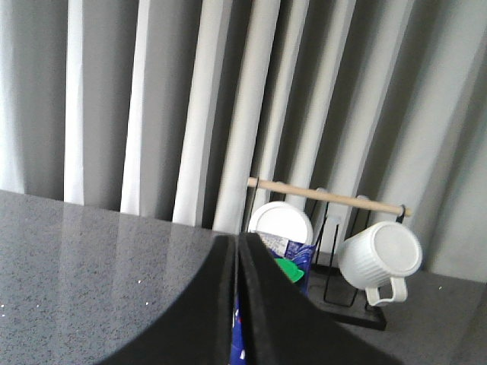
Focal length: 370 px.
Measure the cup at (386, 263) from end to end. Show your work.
Actual size ≈ 11.5 cm
Opposite edges: (350, 283), (420, 246)
Apparent size = sqrt((420 - 350)^2 + (283 - 246)^2) = 79 px
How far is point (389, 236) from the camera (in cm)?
49.8
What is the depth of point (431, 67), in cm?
61.8
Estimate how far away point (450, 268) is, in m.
0.756
